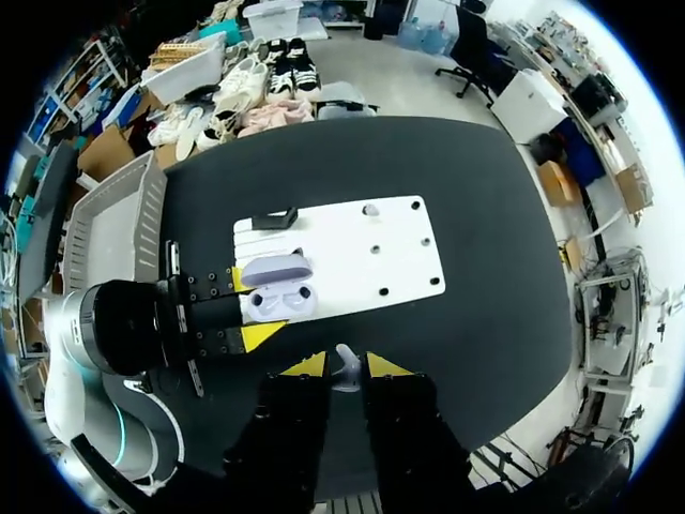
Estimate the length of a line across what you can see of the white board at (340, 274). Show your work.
True size ≈ 15.6 cm
Edges: (328, 206), (347, 312)
Size in the image = sqrt((347 - 328)^2 + (312 - 206)^2) = 108 px
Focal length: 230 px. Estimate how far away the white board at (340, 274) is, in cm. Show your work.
Depth = focal length * true size / size in the image = 230 * 15.6 / 108 = 33.2 cm
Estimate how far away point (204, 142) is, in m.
0.544
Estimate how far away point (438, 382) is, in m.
0.305
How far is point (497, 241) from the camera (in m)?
0.352
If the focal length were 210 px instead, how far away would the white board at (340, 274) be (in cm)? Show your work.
Depth = focal length * true size / size in the image = 210 * 15.6 / 108 = 30.3 cm
